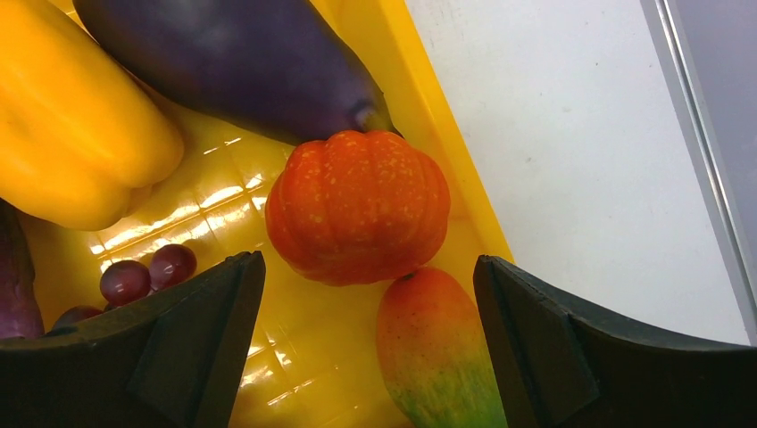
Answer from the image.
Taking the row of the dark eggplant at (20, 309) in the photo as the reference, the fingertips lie above it.
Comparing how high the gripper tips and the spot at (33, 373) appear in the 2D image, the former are higher.
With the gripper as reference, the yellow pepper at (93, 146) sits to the left.
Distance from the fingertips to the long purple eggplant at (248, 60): 91 mm.
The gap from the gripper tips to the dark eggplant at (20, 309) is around 140 mm.
